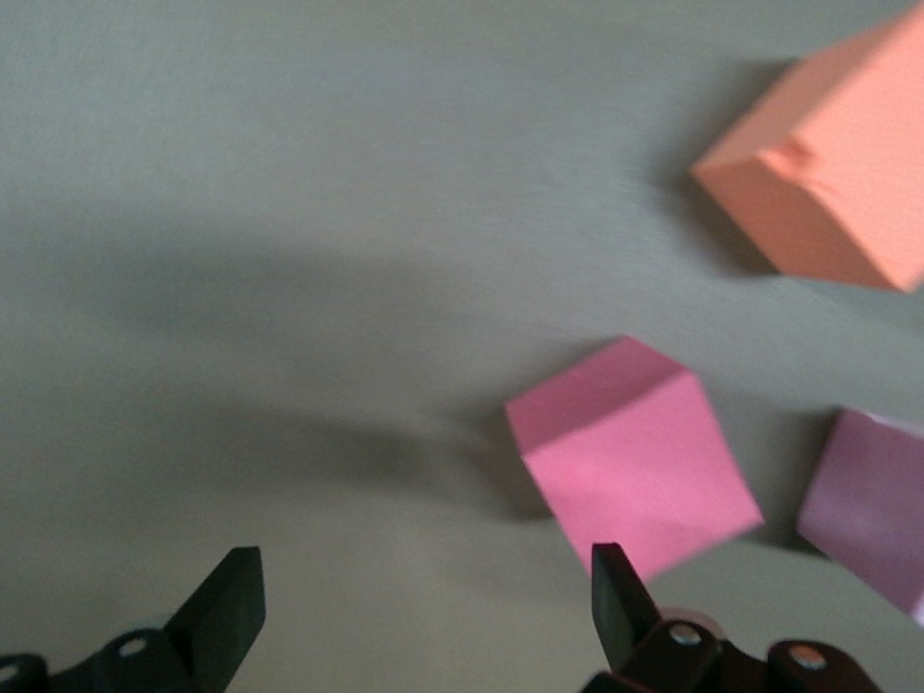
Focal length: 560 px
Suppose someone rolled the pink block seen at <624, 451> directly at the orange block seen at <819, 169>. Would it head toward the left or right of the photo? Return JSON.
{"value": "right"}
If the orange block seen at <819, 169> were slid sideways to the farther side edge of the photo, which edge would it reach, left or right? Return JSON.
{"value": "left"}
Rotate the picture 90 degrees anticlockwise: which edge, top or bottom, is the pink block seen at <624, 451> now closer to? Return JSON.
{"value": "top"}
If paint floods the photo upward from the bottom, does the orange block seen at <819, 169> stay clear of it longer than the pink block seen at <624, 451>? Return JSON.
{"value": "yes"}
